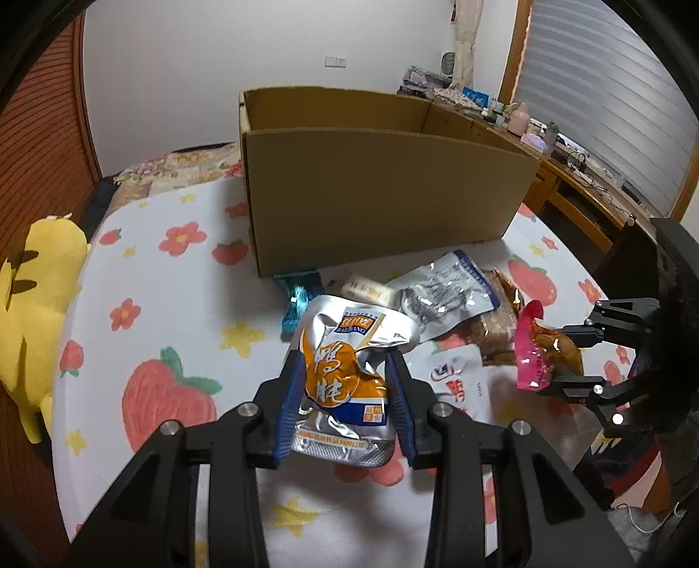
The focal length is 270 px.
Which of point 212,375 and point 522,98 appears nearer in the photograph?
point 212,375

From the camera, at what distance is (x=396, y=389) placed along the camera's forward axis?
95mm

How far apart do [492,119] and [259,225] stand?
1.939 meters

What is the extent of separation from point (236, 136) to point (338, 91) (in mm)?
1810

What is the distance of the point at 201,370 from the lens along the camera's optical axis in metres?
0.156

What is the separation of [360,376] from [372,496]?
3.23 inches

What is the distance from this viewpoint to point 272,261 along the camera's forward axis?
0.674ft

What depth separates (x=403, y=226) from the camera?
228mm

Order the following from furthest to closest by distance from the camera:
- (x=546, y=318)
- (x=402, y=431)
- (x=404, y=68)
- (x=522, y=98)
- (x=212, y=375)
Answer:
(x=404, y=68) → (x=522, y=98) → (x=546, y=318) → (x=212, y=375) → (x=402, y=431)

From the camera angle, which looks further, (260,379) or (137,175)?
(137,175)

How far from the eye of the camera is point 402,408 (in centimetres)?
8.5

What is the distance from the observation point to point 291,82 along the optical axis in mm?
1499

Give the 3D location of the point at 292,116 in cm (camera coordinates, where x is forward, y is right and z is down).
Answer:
(30.9, -7.6, -23.9)

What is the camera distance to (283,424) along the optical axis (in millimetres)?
75

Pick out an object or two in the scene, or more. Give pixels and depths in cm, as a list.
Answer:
- open cardboard box [375, 192]: 18.7 cm
- orange-and-silver snack pouch [349, 375]: 11.0 cm
- flowered counter [174, 279]: 20.3 cm

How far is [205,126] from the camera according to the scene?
1.486 m

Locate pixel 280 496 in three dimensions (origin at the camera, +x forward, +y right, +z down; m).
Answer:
(0.113, -0.037, 0.115)

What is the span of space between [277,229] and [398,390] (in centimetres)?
13.9
